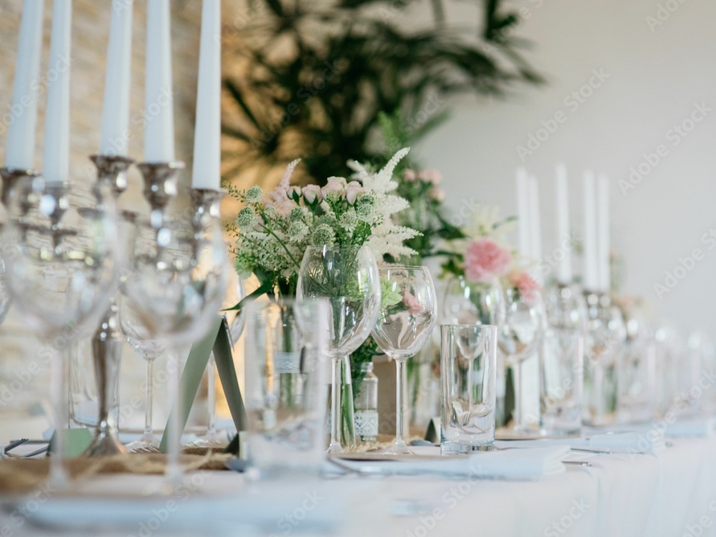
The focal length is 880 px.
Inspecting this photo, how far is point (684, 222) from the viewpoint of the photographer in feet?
11.8

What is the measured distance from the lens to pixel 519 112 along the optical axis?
396cm

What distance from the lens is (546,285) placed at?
3.55m

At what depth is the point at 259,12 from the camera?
4386 mm

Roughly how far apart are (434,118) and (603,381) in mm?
1816

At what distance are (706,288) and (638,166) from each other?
0.58 meters

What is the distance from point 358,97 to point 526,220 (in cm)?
205

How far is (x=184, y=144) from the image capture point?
4.10 metres

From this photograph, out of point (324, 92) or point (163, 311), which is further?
point (324, 92)

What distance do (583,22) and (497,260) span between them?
2.46 meters

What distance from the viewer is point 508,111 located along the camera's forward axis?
399 cm

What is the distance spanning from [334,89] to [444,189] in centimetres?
72

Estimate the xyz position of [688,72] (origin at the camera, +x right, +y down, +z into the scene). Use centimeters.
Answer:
(136, -81, 364)

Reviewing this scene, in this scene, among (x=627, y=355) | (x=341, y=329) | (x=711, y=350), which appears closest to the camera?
(x=341, y=329)

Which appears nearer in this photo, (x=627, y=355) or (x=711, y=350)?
(x=627, y=355)

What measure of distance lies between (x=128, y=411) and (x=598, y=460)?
2.71 metres

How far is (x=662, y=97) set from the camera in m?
3.68

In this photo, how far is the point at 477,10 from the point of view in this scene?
4101 millimetres

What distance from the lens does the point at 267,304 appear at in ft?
2.54

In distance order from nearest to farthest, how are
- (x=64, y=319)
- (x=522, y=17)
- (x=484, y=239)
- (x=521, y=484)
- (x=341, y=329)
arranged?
(x=64, y=319) → (x=521, y=484) → (x=341, y=329) → (x=484, y=239) → (x=522, y=17)

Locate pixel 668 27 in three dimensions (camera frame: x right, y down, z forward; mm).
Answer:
(1294, -1002, 3674)

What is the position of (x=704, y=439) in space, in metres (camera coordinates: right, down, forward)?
(0.70, 0.34, 1.77)

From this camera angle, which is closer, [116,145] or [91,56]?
[116,145]
